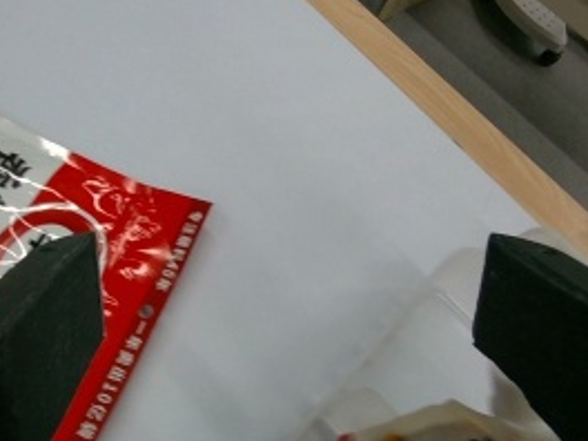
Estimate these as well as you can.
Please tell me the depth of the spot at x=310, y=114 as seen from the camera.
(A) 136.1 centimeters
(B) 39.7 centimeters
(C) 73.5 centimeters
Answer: B
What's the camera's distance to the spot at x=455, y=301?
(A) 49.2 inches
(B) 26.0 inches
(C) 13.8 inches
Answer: C
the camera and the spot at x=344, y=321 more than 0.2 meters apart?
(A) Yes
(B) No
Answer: A
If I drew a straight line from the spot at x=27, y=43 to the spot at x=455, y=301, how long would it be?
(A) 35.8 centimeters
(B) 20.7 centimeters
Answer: A
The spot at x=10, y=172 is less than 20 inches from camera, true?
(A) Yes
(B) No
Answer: A
